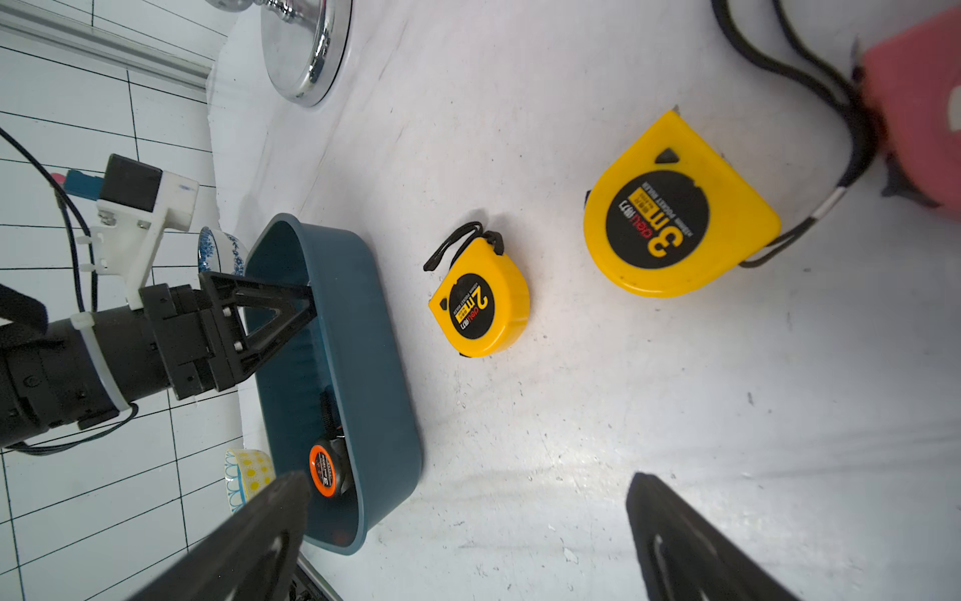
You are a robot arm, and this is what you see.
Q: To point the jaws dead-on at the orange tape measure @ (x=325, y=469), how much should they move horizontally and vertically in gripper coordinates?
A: 0.134 m left and 0.181 m down
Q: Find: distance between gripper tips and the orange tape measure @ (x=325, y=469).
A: 0.271 m
